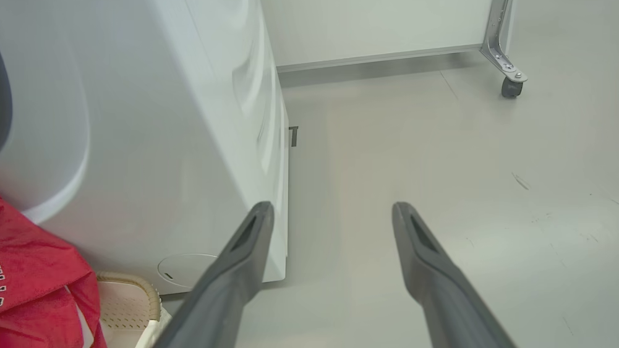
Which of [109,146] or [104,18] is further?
[109,146]

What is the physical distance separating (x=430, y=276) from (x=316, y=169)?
0.589 metres

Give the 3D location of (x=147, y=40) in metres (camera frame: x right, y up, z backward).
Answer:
(-0.106, 0.087, -0.209)

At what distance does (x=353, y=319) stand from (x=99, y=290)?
0.327m

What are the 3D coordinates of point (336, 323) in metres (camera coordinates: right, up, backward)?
(0.037, -0.213, -0.410)

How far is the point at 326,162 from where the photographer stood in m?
0.677

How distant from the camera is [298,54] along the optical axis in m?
0.851

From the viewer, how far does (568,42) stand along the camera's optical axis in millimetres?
943

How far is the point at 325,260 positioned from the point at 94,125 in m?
0.361

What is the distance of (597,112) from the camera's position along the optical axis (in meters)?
0.673

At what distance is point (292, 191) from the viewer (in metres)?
0.622

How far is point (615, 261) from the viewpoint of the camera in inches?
16.31

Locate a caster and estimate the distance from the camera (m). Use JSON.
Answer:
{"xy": [509, 87], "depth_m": 0.738}

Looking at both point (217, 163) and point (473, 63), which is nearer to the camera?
point (217, 163)

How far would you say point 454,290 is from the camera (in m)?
0.072

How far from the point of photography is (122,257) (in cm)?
36.3

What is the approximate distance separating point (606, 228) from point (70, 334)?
29.92 inches
